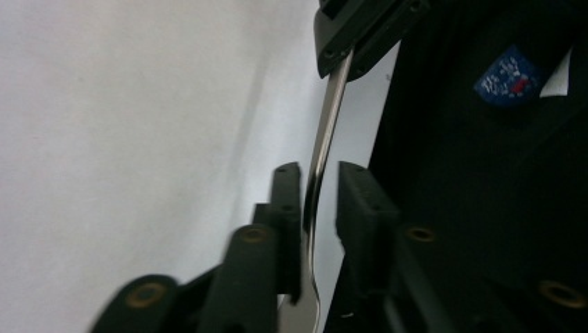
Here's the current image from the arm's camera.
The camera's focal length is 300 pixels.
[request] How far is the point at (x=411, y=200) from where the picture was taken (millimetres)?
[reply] ~198 millimetres.
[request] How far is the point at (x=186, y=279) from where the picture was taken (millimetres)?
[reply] ~144 millimetres.
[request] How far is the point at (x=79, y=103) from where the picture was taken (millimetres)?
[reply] ~134 millimetres.
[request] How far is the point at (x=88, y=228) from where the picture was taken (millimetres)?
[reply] ~135 millimetres.
